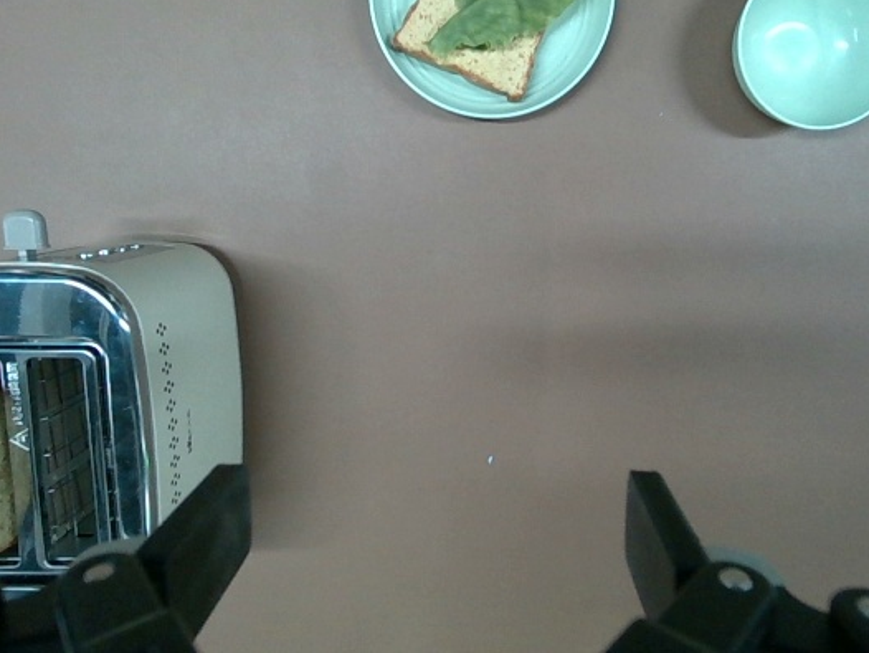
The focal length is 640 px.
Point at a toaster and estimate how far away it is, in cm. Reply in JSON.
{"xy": [108, 343], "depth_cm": 39.0}
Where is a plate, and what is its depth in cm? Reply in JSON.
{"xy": [575, 40], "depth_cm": 52.9}
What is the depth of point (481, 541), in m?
0.593
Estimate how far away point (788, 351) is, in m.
0.572
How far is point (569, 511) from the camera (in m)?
0.589
